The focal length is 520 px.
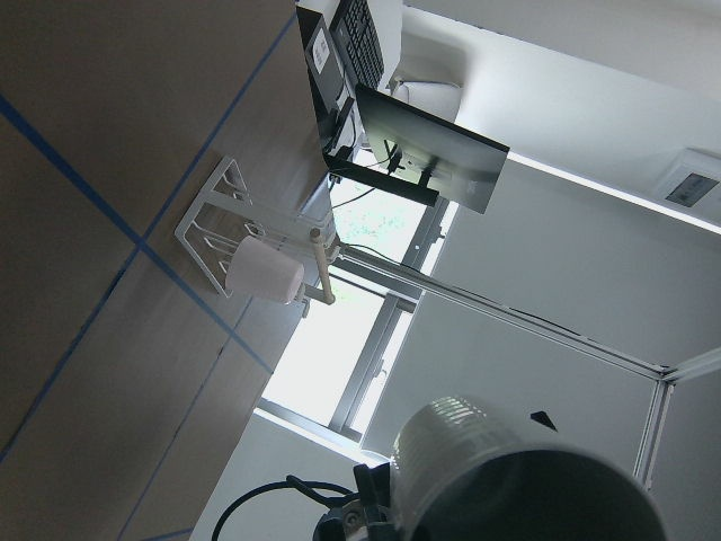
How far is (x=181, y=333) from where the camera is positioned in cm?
79.4

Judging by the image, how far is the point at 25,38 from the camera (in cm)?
38.3

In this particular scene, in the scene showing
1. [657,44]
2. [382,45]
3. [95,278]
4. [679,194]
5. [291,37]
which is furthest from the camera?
[679,194]

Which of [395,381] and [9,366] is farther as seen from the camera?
[395,381]

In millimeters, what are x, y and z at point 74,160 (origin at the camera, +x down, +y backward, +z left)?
(-102, -472, 258)

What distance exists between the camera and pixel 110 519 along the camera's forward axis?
803 millimetres

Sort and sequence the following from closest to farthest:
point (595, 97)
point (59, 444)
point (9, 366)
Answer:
1. point (9, 366)
2. point (59, 444)
3. point (595, 97)

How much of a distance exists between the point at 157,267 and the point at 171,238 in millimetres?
41

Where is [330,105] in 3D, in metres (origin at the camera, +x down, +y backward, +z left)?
(-0.358, -1.115, 0.065)

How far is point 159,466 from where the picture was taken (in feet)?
2.957

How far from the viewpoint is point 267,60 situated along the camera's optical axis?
72.3cm

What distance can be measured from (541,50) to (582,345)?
4.564ft

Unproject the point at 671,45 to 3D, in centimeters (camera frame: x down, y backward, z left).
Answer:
(-91.1, -208.4, -124.3)

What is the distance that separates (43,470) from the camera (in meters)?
0.598

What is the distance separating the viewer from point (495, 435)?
0.258 metres

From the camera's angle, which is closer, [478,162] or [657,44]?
[478,162]

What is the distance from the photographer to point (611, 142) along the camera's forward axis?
2.474 m

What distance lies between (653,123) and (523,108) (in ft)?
1.856

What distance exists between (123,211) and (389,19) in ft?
3.786

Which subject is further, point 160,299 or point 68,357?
point 160,299

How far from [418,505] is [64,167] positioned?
414 mm

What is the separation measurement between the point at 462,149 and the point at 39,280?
0.777 meters

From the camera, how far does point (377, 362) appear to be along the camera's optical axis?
280.9 cm
